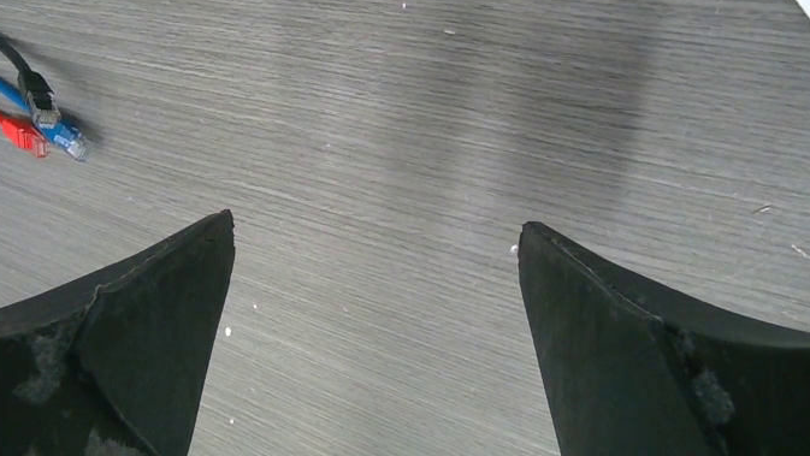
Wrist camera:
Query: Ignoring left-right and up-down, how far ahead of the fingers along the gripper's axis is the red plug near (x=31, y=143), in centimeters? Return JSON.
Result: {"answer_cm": 12.5}
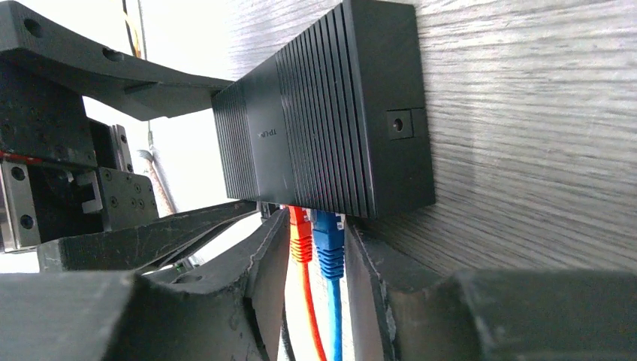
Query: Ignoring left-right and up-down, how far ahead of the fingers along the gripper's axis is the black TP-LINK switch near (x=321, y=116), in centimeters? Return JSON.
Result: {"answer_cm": 0.7}
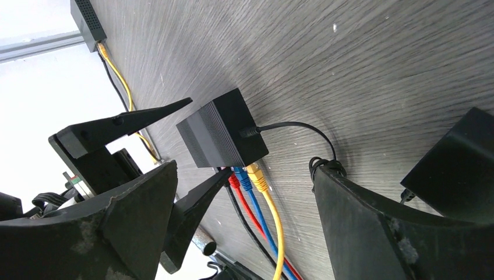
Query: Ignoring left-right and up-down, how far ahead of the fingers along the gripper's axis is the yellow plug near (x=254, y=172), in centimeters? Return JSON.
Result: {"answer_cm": 4.5}
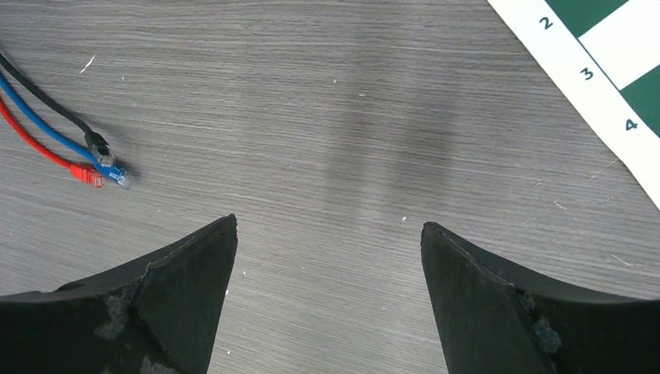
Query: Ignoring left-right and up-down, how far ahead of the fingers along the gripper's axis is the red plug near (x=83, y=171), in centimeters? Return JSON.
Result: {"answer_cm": 12.7}
